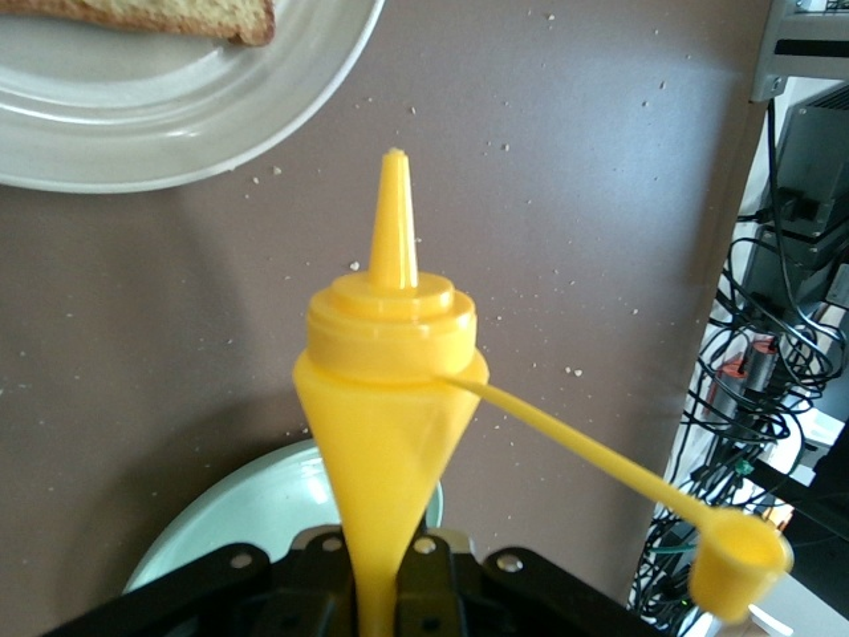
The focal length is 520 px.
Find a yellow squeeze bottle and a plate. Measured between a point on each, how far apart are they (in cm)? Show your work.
Yellow squeeze bottle: at (390, 331), depth ≈ 10.3 cm
Plate: at (110, 112), depth ≈ 16.5 cm
Difference across the image ≈ 11.9 cm
Depth difference = 16.5 − 10.3 = 6.2 cm
Distance = √(difference across the image² + depth difference²) = √(11.9² + 6.2²) = 13.4 cm
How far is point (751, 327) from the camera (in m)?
0.592
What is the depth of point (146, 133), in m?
0.171
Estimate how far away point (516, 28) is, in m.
0.256
